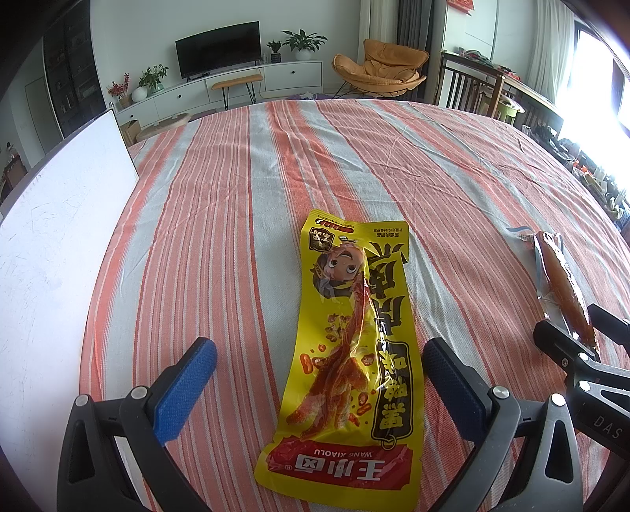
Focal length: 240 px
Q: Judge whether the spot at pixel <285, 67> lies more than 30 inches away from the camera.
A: yes
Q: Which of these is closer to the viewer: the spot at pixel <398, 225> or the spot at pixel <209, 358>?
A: the spot at pixel <209, 358>
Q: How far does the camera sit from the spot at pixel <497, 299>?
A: approx. 4.9 inches
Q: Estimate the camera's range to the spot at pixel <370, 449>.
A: approx. 3.0 inches
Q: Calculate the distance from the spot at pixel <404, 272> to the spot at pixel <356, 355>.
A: approx. 2.2 inches
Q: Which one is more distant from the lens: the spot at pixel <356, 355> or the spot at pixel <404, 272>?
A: the spot at pixel <404, 272>
